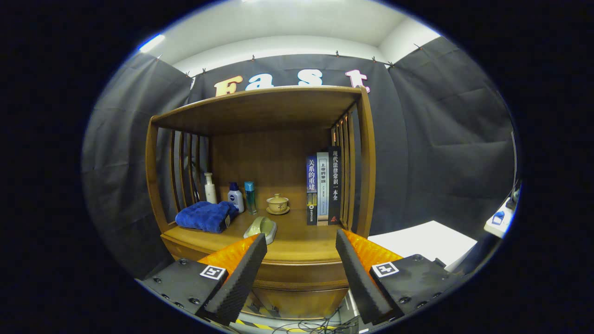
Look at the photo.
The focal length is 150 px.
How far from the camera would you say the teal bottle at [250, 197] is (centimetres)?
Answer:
Around 55.4cm
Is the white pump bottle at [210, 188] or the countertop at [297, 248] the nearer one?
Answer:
The countertop
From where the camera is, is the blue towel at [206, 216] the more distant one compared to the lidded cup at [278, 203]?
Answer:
Nope
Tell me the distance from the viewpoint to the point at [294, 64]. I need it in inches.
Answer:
Around 37.1in
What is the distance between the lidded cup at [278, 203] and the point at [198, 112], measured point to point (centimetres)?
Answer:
Around 42.9cm
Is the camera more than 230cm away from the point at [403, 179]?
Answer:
Nope
